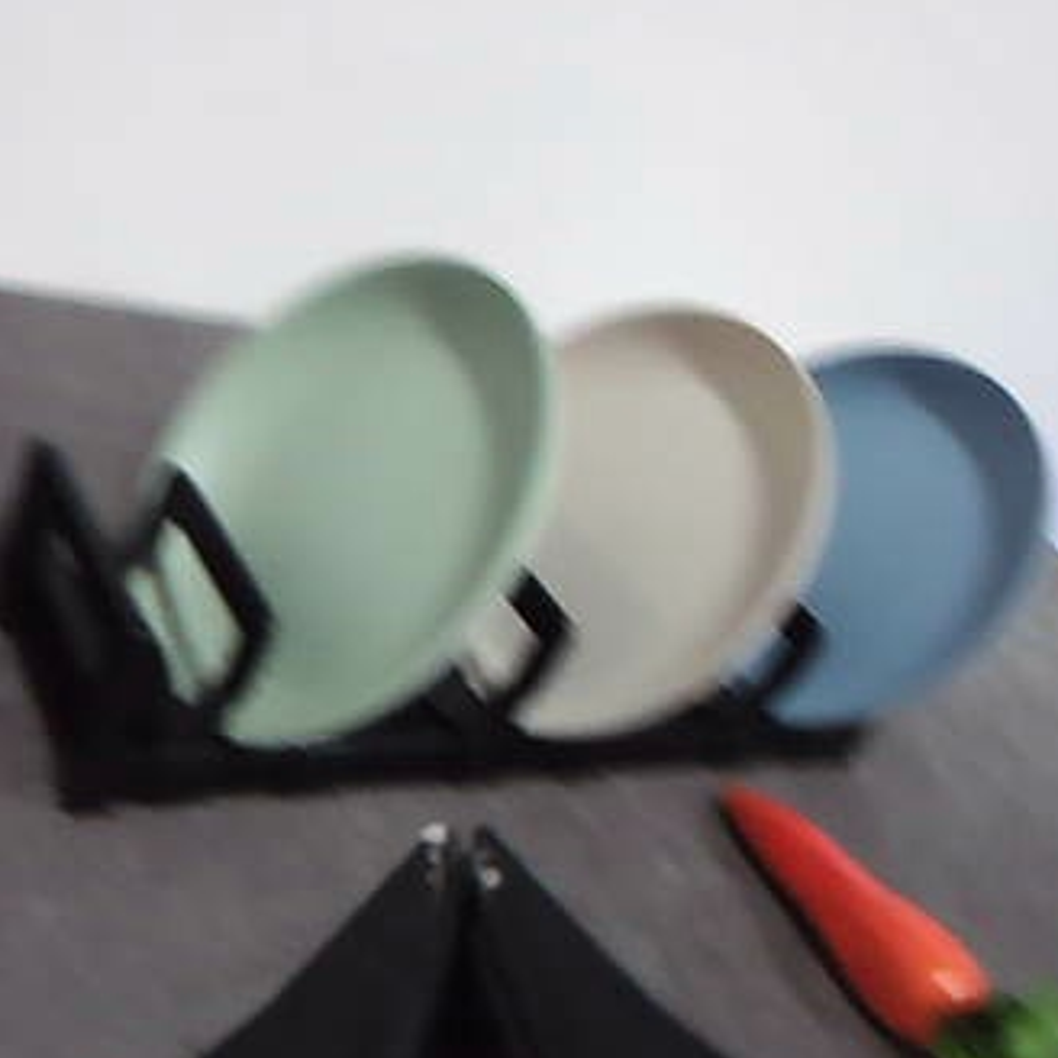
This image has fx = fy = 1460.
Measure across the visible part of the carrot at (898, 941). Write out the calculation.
Physical span: about 4.3 cm
Opposite edges: (859, 998), (920, 911)
Span in the image = sqrt((920 - 859)^2 + (998 - 911)^2) = 106 px
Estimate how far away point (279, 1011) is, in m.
0.10
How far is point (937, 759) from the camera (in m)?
0.76
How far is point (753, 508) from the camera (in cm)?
61.5
